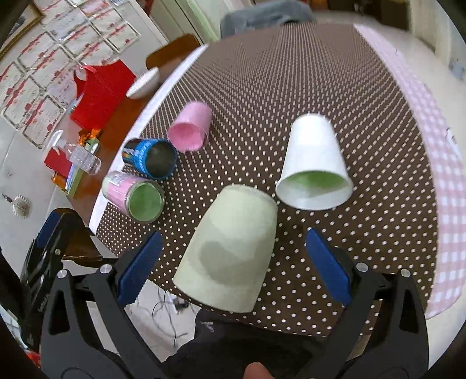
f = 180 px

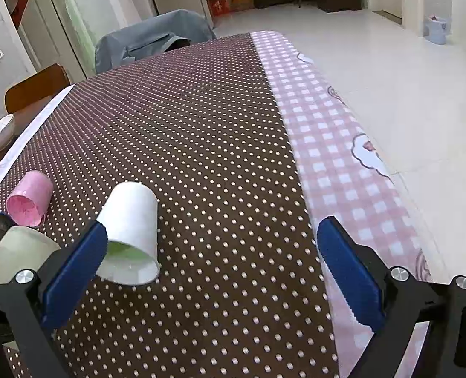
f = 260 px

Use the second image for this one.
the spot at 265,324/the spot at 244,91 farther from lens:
the spot at 244,91
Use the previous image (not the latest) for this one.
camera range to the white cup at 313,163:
13.5 centimeters
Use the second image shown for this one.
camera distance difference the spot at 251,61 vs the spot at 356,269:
42.0 centimeters
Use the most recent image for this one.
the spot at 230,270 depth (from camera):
22.8 centimeters
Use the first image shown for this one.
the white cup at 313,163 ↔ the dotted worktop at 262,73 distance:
30.2 centimeters
